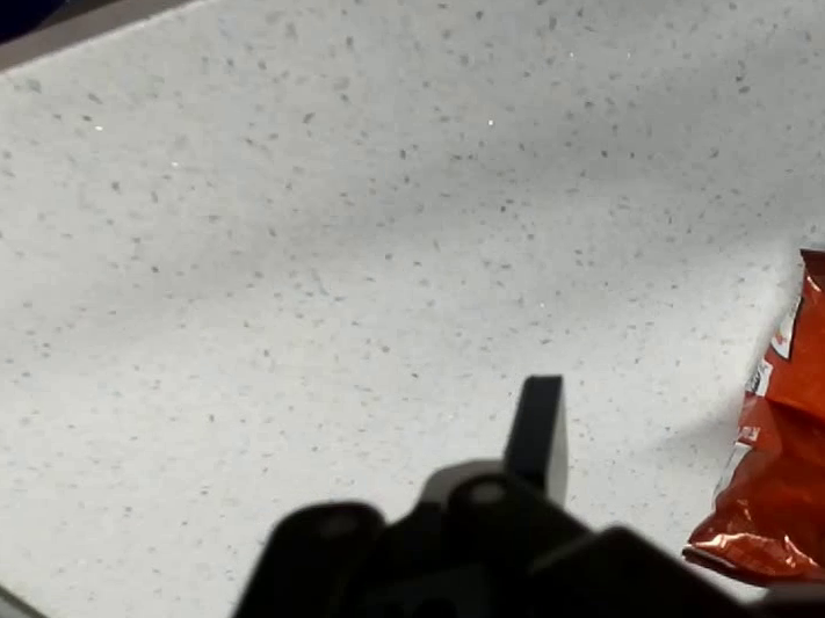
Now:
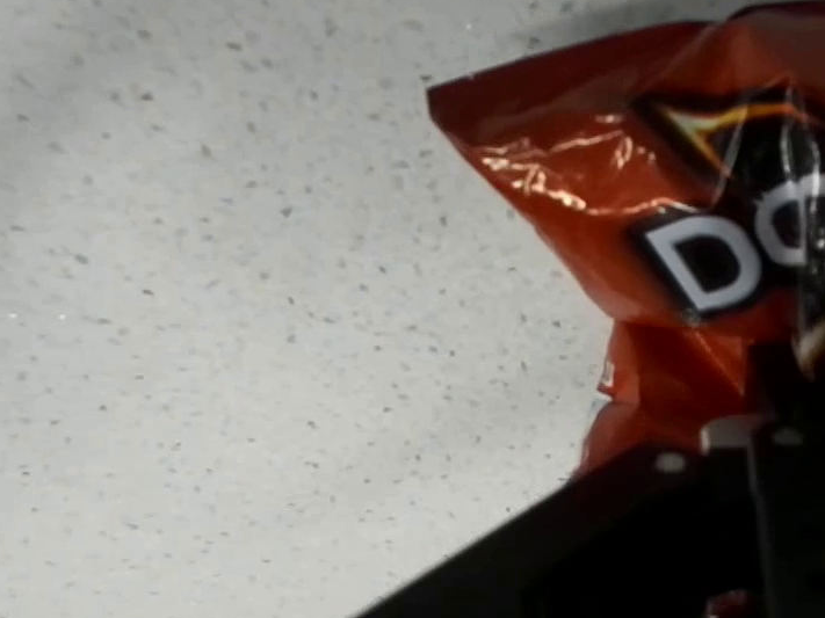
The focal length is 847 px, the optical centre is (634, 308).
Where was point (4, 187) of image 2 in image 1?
[369, 299]
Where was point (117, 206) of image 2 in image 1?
[437, 322]
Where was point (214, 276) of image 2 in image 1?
[469, 372]
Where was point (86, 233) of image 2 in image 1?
[402, 334]
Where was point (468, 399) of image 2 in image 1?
[583, 470]
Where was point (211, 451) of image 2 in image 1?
[374, 489]
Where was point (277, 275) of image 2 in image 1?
[512, 377]
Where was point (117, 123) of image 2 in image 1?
[477, 277]
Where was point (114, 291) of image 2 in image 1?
[392, 372]
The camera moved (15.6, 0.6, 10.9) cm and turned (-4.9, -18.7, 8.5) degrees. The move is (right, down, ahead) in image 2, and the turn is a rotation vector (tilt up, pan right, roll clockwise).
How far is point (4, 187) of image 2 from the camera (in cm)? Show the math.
Same point in image 1: (369, 299)
Lens distortion: small
With the camera's turn undone = (369, 299) rotated by (4.9, 18.7, -8.5) degrees = (649, 246)
Disparity in x = 649 − 4 = 645 px
Pixels from centre = 649 − 634 = 15 px
Depth = (focal length × move right − pixels from centre × move ahead) ÷ disparity = (847 × 15.6 − 15 × 10.9) ÷ 645 = (13213.2 − 163.5) ÷ 645 = 13049.7 ÷ 645 = 20.2 cm
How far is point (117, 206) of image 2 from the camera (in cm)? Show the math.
Same point in image 1: (437, 322)
Lens distortion: small
With the camera's turn undone = (437, 322) rotated by (4.9, 18.7, -8.5) degrees = (715, 258)
Disparity in x = 715 − 117 = 598 px
Pixels from centre = 715 − 634 = 81 px
Depth = (focal length × move right − pixels from centre × move ahead) ÷ disparity = (847 × 15.6 − 81 × 10.9) ÷ 598 = (13213.2 − 882.9) ÷ 598 = 12330.3 ÷ 598 = 20.6 cm
